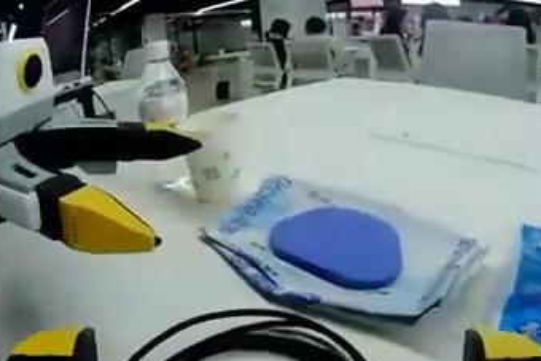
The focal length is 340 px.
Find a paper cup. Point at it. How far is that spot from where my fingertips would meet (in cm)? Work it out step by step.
Where the fingertips would meet: at (300, 321), depth: about 12.8 cm
Paper cup: at (214, 166), depth: about 33.2 cm
Forward = object depth - fingertip depth = 33.2 - 12.8 = 20.4 cm
Right of the fingertips: about -6.9 cm
Down from the fingertips: about -7.3 cm
Distance = sqrt(forward^2 + right^2 + down^2) = sqrt(20.4^2 + (-6.9)^2 + (-7.3)^2) = 22.7 cm
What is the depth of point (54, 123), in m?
0.209
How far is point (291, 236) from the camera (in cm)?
26.5
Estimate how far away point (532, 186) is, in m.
0.319
